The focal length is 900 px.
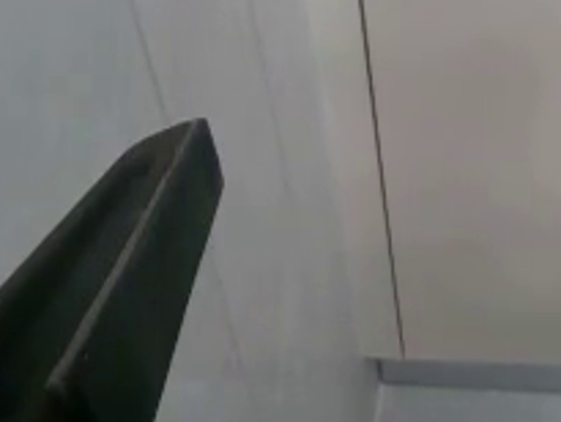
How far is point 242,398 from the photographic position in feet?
1.702

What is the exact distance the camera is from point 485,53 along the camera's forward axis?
0.605m

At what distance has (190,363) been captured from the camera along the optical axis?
1.475 ft

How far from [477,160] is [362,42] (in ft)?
0.431

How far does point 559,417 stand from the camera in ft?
2.634

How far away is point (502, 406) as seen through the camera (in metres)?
0.815

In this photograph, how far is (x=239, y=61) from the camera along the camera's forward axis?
49.9 cm

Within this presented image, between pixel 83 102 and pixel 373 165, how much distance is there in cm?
36.4

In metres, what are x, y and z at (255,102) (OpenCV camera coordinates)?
(-0.012, -0.062, 0.524)

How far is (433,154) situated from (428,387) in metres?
0.268

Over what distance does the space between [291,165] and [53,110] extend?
0.268m

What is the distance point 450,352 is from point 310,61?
332 millimetres

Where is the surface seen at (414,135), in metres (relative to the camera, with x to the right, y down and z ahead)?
(0.101, -0.056, 0.664)

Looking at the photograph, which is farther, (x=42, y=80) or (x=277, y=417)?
(x=277, y=417)

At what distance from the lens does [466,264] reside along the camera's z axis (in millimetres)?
744

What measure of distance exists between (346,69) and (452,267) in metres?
0.211

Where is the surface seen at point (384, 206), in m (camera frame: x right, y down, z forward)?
(0.084, -0.003, 0.714)

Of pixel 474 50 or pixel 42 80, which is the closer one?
pixel 42 80

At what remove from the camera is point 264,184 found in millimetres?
544

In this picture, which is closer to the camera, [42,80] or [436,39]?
[42,80]

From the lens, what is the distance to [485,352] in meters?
0.814
